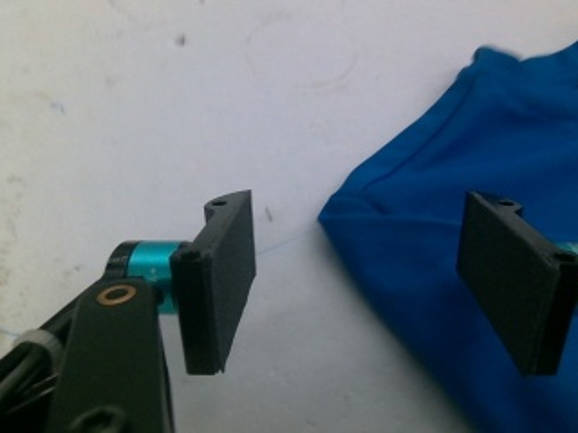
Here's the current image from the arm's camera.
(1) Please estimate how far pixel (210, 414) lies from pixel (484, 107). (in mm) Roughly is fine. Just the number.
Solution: 138
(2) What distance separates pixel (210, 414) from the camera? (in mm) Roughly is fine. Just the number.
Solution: 102
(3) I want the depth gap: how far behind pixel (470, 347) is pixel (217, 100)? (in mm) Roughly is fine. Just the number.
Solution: 73
